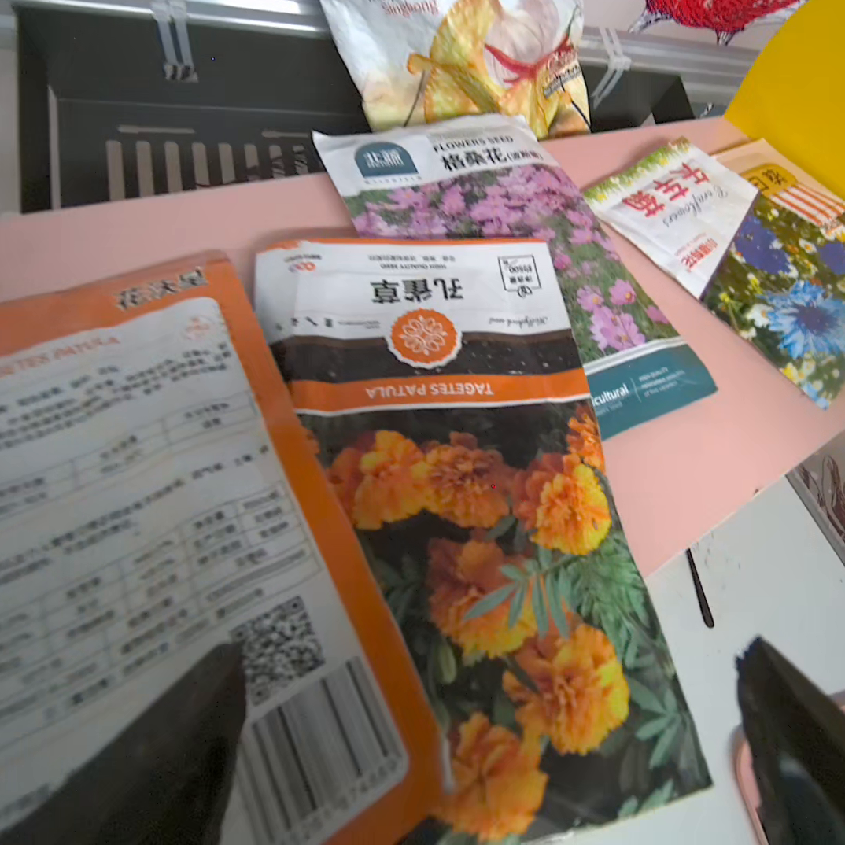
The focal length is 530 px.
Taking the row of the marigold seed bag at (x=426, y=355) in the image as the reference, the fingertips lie below it.
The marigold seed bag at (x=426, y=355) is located 0.098 m from the end effector's fingertips.
